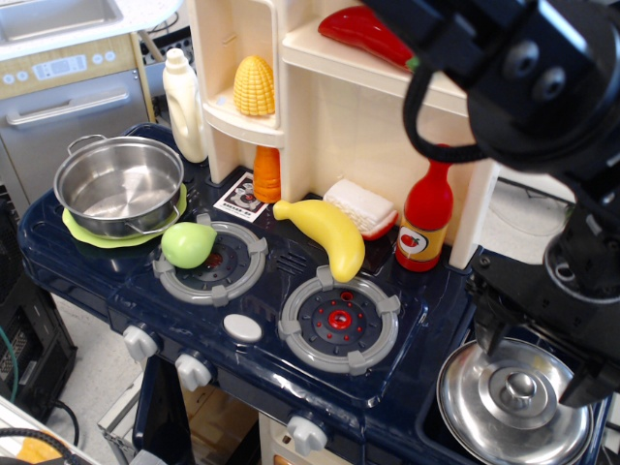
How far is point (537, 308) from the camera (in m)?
0.295
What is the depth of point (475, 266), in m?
0.318
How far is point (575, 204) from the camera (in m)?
0.257
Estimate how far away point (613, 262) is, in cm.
23.2
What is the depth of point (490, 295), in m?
0.323
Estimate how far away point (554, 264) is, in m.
0.264
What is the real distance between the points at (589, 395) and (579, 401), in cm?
1.3
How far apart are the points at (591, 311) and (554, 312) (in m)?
0.021
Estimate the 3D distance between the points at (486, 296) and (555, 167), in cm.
17.8
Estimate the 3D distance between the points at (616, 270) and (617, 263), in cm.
0.8
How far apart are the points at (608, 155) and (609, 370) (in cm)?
15.9
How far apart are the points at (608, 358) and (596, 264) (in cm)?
8.4
